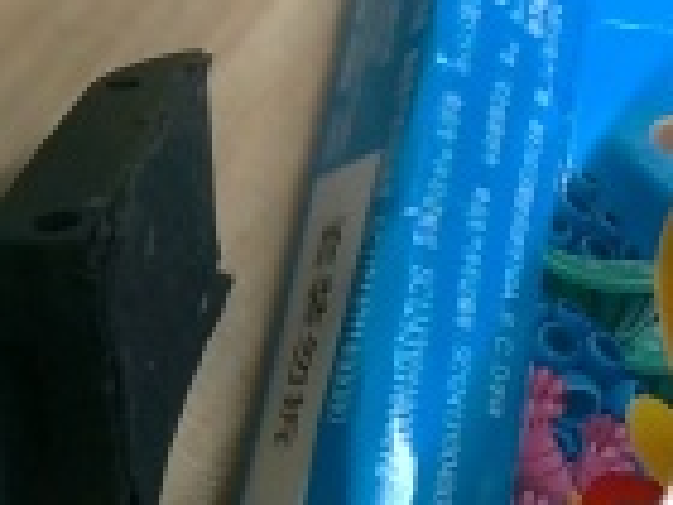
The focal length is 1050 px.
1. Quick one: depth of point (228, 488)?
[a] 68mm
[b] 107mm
[b] 107mm
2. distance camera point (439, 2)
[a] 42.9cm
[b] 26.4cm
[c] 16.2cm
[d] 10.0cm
[d] 10.0cm
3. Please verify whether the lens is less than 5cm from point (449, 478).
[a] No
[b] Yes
[a] No
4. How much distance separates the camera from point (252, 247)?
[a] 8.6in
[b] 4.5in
[b] 4.5in
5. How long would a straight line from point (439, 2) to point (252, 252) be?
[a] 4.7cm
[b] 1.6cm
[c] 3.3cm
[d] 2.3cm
[c] 3.3cm
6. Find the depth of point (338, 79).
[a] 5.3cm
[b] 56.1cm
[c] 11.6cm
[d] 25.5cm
[c] 11.6cm
